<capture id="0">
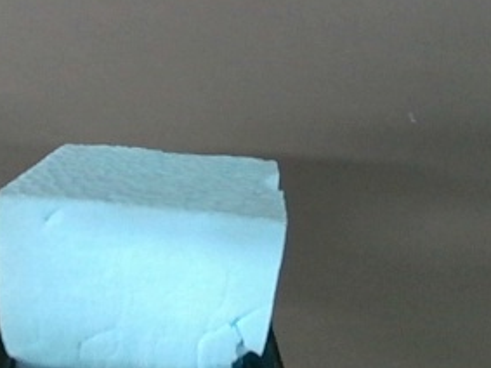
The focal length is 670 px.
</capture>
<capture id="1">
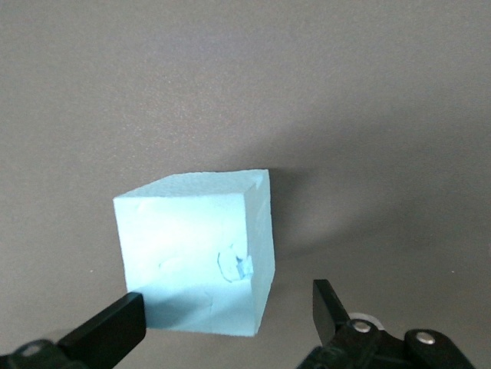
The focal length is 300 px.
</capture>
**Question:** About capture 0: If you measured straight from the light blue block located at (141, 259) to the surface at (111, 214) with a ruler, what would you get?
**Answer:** 11 millimeters

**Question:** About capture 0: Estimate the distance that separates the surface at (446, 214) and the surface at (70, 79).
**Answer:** 172 millimeters

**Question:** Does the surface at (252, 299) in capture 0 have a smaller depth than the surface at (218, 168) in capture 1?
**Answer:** Yes

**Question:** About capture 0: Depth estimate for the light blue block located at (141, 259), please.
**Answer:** 131 millimeters

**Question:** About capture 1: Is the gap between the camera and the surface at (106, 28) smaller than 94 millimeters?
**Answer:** No

